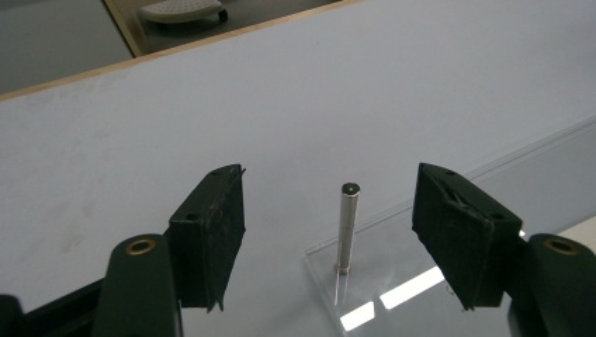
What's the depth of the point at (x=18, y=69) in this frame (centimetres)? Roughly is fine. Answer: 105 cm
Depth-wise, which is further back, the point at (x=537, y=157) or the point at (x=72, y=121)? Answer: the point at (x=72, y=121)
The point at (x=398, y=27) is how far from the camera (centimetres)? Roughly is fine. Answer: 30 cm
